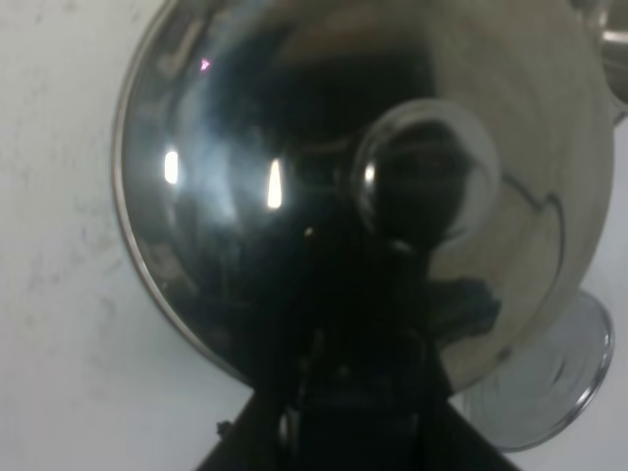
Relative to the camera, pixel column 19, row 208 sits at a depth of 7.1 in.
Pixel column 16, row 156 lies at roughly 6.9 in from the camera.
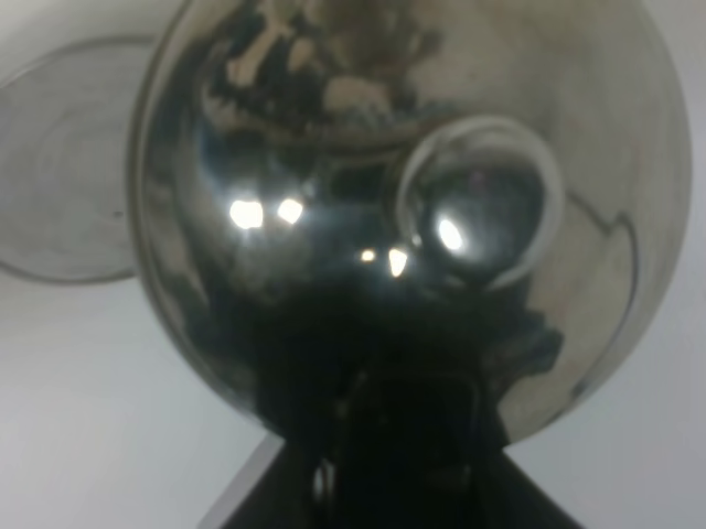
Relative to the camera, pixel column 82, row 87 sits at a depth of 7.1 in.
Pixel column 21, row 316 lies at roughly 9.2 in from the camera.
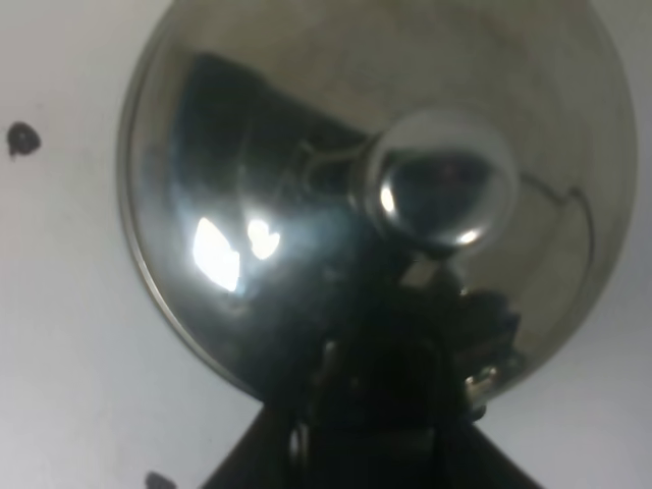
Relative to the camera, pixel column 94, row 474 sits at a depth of 6.8 in.
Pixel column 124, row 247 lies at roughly 6.9 in from the camera.
